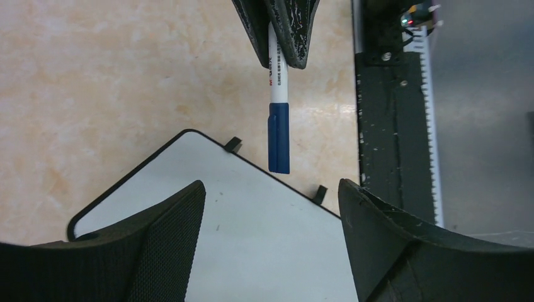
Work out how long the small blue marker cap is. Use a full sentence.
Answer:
Measured end to end, the small blue marker cap is approximately 3.8 centimetres.
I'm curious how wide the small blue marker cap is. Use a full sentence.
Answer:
A grasp on the small blue marker cap requires a jaw opening of about 1.1 centimetres.
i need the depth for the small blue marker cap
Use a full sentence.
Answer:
Measured from the camera, the small blue marker cap is 14.8 centimetres away.
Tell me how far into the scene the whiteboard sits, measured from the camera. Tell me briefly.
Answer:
The depth at the whiteboard is 28.8 centimetres.
